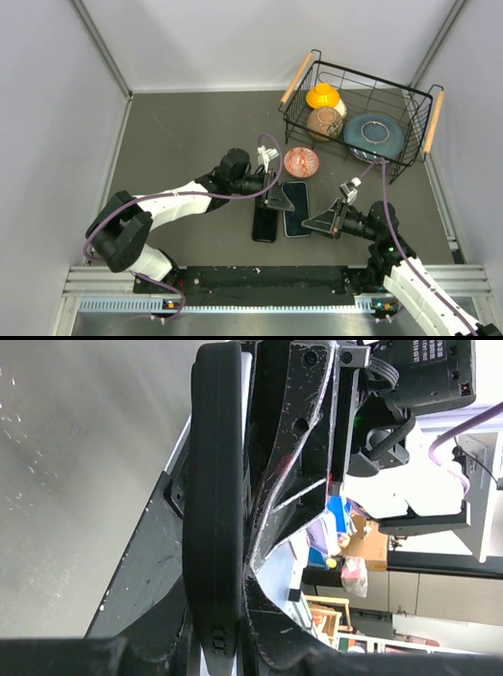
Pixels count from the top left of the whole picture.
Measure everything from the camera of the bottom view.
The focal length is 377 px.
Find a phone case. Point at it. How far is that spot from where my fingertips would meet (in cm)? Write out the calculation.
Where the fingertips would meet: at (218, 575), depth ~ 14.9 cm
Phone case: at (213, 487), depth ~ 7.5 cm
Ahead = object depth - fingertip depth = 7.5 - 14.9 = -7.4 cm
Right of the fingertips ~ -0.1 cm
Down from the fingertips ~ -2.7 cm
Total distance = sqrt(ahead**2 + right**2 + down**2) = sqrt((-7.4)**2 + (-0.1)**2 + (-2.7)**2) = 7.9 cm
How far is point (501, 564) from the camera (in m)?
4.015
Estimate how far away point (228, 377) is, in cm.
8.7
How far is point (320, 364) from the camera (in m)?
0.182
